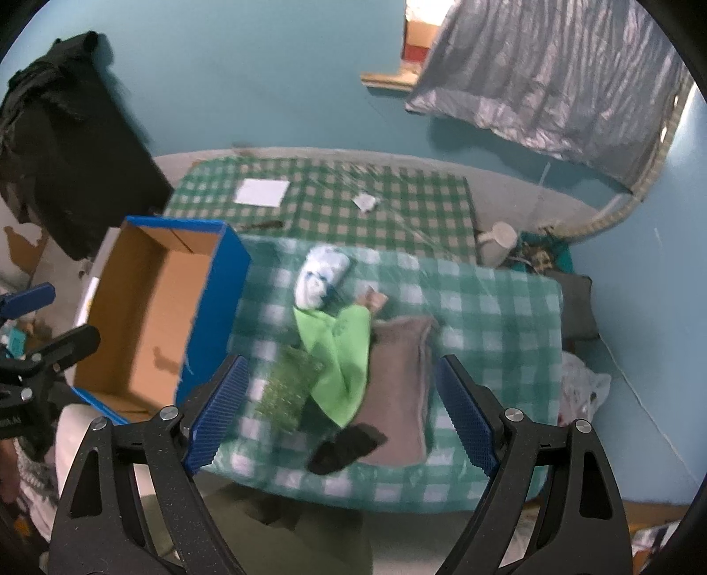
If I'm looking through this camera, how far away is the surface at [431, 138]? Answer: 0.781m
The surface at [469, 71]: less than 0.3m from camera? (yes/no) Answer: no
